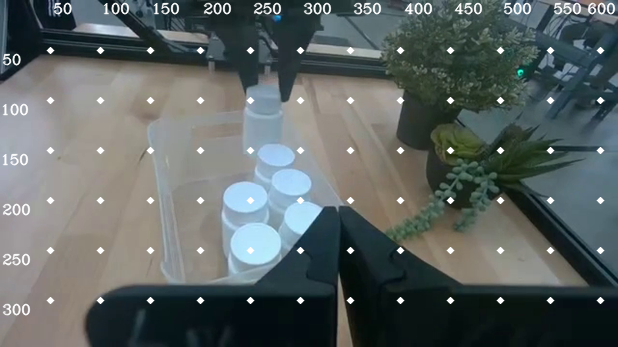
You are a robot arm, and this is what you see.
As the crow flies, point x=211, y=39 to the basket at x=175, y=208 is 45.1 centimetres.
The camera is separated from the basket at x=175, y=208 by 33.1 centimetres.
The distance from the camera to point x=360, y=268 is 7.7 centimetres.
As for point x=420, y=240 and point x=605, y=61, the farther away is point x=605, y=61.
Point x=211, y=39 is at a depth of 64.8 centimetres.
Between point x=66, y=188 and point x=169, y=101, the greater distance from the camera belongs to point x=169, y=101.
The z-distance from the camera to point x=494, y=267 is 33.0 centimetres.
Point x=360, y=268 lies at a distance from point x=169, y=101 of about 50.0 centimetres.
